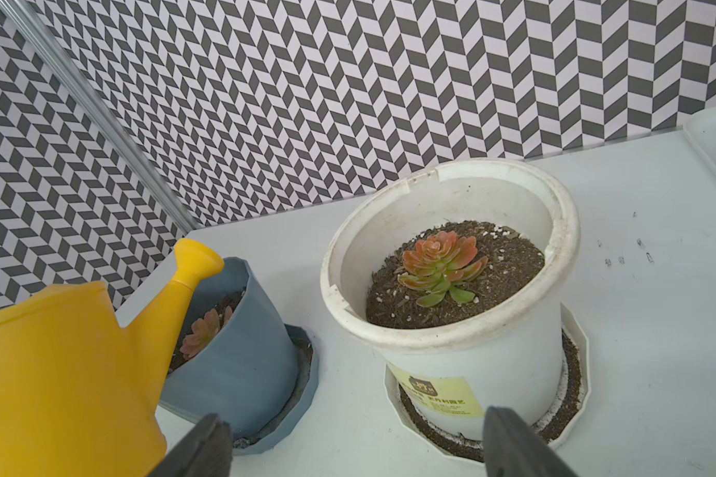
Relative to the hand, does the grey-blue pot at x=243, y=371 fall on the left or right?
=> left
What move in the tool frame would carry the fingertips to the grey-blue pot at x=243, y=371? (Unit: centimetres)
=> 7.9 centimetres to the left / 15.6 centimetres down / 15.2 centimetres forward
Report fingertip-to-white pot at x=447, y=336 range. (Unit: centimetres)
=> 9.9 centimetres
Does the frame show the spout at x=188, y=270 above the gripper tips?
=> yes
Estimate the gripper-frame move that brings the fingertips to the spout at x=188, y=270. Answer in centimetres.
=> 12.3 centimetres to the left / 7.7 centimetres down / 18.1 centimetres forward
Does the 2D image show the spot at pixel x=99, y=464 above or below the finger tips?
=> below
